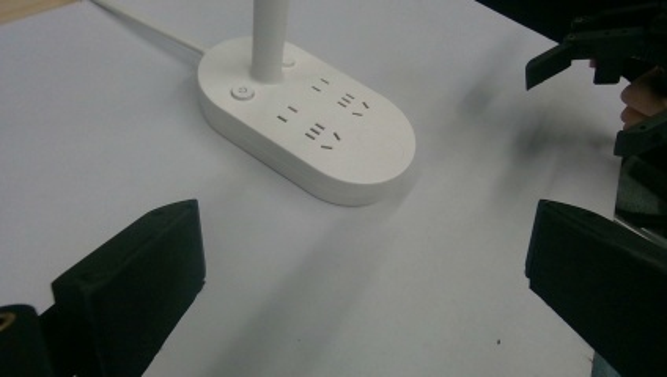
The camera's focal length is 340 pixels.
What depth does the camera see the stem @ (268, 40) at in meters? about 0.230 m
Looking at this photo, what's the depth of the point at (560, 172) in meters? about 0.321 m
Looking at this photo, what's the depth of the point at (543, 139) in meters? about 0.343 m
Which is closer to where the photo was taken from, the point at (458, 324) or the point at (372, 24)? the point at (458, 324)
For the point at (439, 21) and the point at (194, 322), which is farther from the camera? the point at (439, 21)
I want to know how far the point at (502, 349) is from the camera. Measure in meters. about 0.216 m
